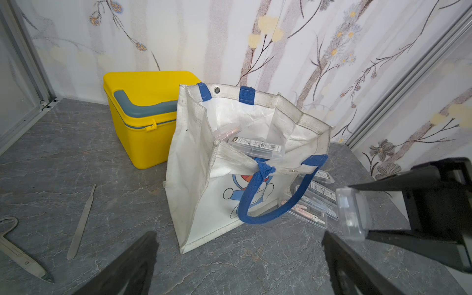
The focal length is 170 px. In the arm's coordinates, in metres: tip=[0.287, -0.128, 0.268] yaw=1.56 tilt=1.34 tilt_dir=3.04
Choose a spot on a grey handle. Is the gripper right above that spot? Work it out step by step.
Grey handle: pixel (141, 111)
Where the gripper would land: below the picture
Error right in the picture ≈ -0.148 m
Error up in the picture ≈ 0.220 m
Picture right, in the arm's axes = (cos(yaw), sin(yaw)) = (cos(1.56), sin(1.56)) = (0.011, 1.000)
Picture up, in the arm's axes = (-sin(yaw), cos(yaw)) = (-1.000, 0.011)
Move = error right × picture right + error up × picture up = -0.148 × (0.011, 1.000) + 0.220 × (-1.000, 0.011) = (-0.222, -0.146) m
Target = tip + move = (0.287, -0.128) + (-0.222, -0.146) = (0.065, -0.274) m
Length of the move = √((-0.222)² + (-0.146)²) = 0.266 m
Lined up (within 0.02 m)? 0.266 ≥ 0.02, so no
